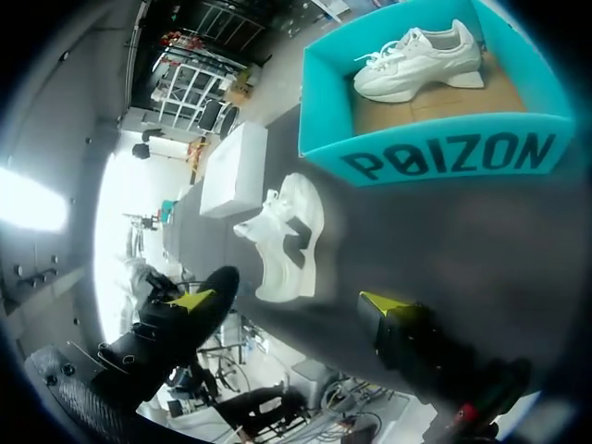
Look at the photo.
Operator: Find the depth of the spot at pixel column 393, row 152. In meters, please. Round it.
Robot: 0.20 meters
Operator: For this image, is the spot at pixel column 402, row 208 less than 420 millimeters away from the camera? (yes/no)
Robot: Yes
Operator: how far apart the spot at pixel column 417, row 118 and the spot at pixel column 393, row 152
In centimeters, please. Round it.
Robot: 16 centimeters
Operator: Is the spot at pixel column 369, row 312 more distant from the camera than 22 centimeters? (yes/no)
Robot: No
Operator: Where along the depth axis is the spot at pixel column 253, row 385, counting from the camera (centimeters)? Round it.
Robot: 187 centimeters
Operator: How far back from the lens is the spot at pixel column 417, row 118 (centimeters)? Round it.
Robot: 26 centimeters
